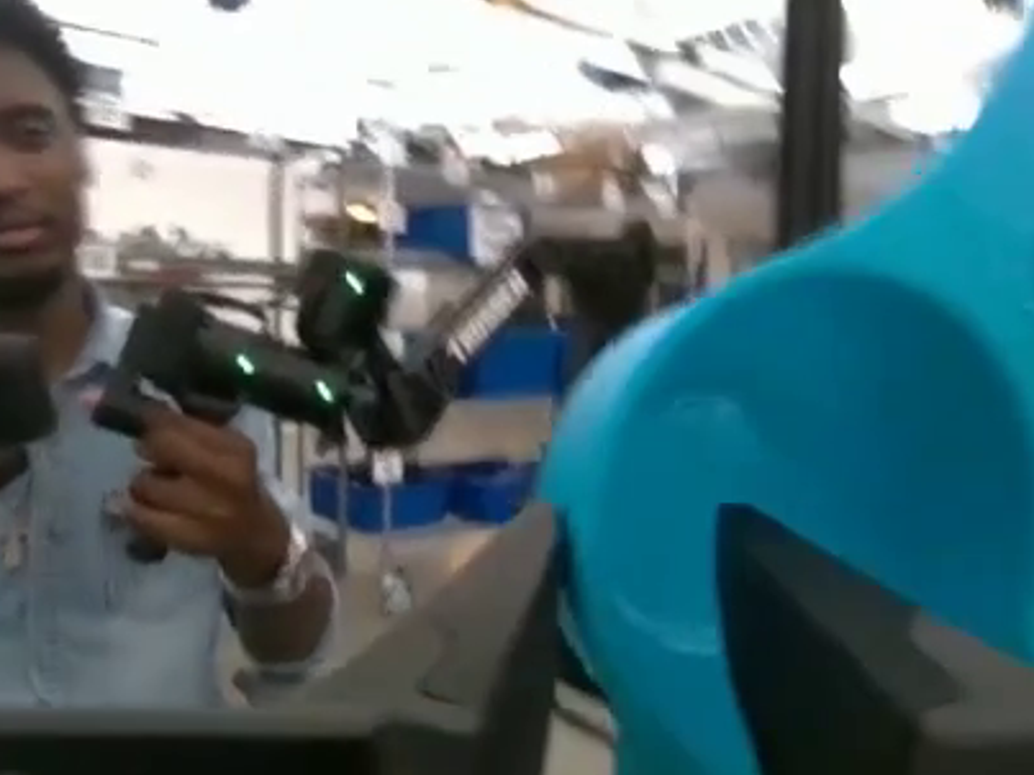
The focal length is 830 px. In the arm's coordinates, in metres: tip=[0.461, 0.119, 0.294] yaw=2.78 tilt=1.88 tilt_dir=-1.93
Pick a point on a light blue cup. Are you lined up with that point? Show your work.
Light blue cup: pixel (855, 393)
Going straight down, the gripper lands at: (635, 536)
Error right in the image ≈ 0.036 m
Error up in the image ≈ 0.022 m
Image right, in the arm's axes = (cos(yaw), sin(yaw)) = (cos(2.78), sin(2.78)) = (-0.935, 0.354)
Image up, in the arm's axes = (-sin(yaw), cos(yaw)) = (-0.354, -0.935)
Move = error right · image right + error up · image up = 0.036 · (-0.935, 0.354) + 0.022 · (-0.354, -0.935) = (-0.041, -0.008) m
Target = tip + move = (0.461, 0.119) + (-0.041, -0.008) = (0.420, 0.111) m
Length of the move = √((-0.041)² + (-0.008)²) = 0.042 m
Lined up (within 0.02 m)? 0.042 ≥ 0.02, so no
